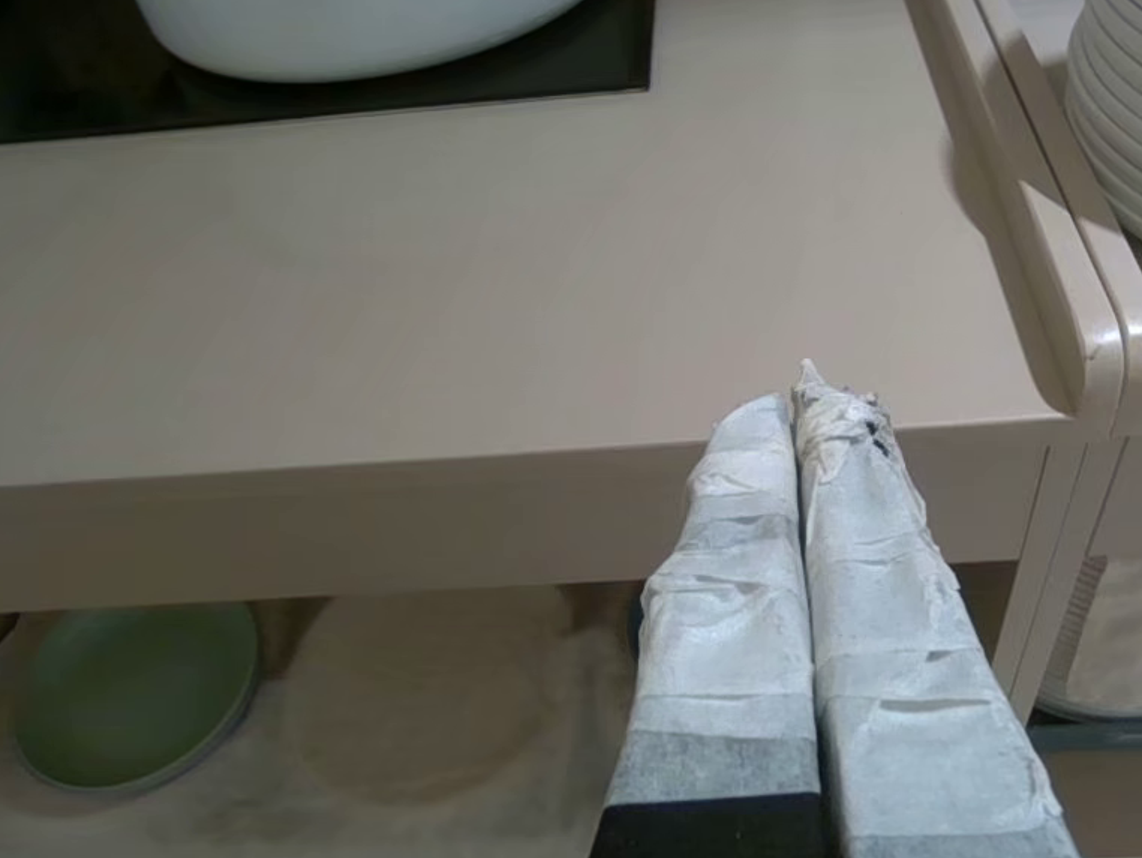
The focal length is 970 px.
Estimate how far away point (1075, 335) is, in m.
0.336
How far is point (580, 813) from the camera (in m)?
0.694
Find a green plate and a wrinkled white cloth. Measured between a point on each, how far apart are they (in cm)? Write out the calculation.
Green plate: at (132, 693), depth ≈ 76.9 cm
Wrinkled white cloth: at (381, 828), depth ≈ 69.9 cm
Gap in the image plane ≈ 24.0 cm
Depth gap = 76.9 − 69.9 = 7.0 cm
Total distance = √(gap in the image plane² + depth gap²) = √(24.0² + 7.0²) = 25.0 cm
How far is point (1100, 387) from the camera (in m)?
0.331
